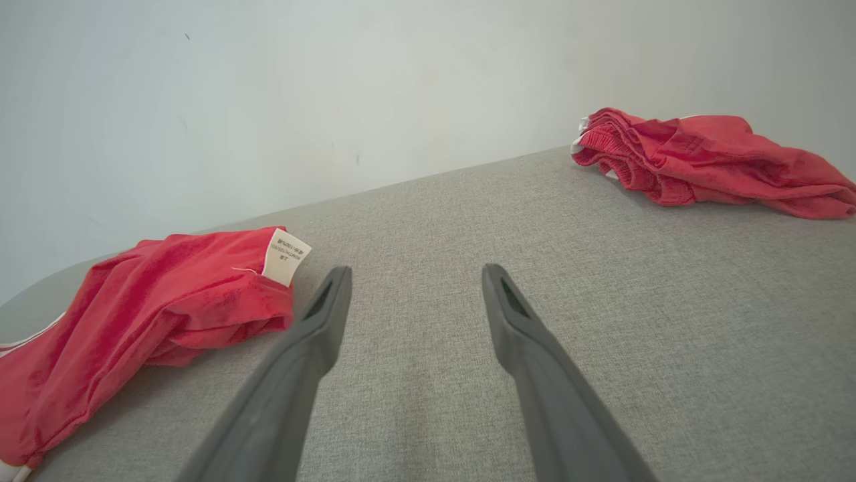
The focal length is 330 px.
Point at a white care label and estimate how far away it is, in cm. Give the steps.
Position in the image: (286, 253)
Opposite edges: (273, 280), (294, 236)
Size in the image = √((294 - 273)² + (280 - 236)²) = 49 px
Real size ≈ 3.2 cm
Depth = focal length × real size / size in the image = 330 × 3.2 / 49 = 21.6 cm
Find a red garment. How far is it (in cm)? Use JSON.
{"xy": [687, 159], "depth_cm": 22.9}
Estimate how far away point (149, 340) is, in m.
0.18
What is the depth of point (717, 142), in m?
0.22
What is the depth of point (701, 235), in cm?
22.3
